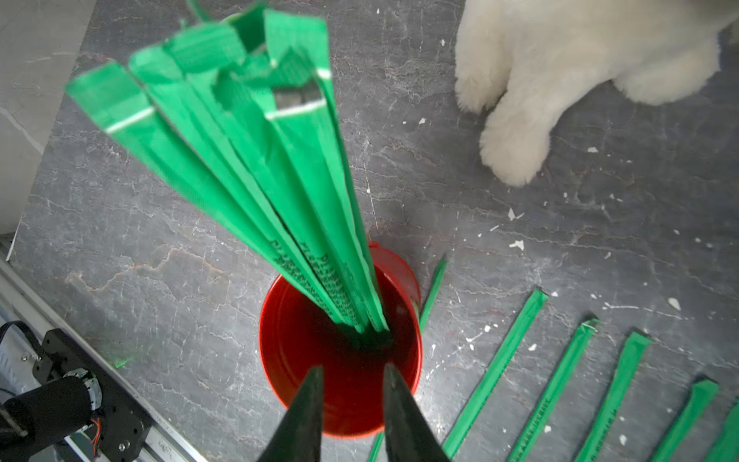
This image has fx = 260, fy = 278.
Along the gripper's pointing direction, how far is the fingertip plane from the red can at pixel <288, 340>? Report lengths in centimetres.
6.0 centimeters ahead.
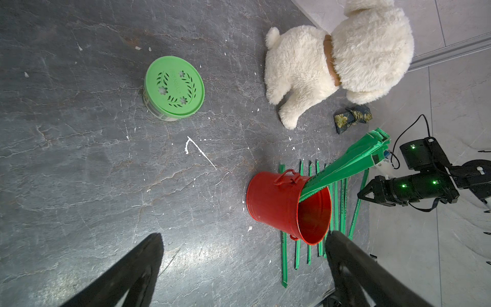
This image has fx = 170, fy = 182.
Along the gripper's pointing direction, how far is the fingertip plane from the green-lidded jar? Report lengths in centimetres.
14.8 centimeters ahead.
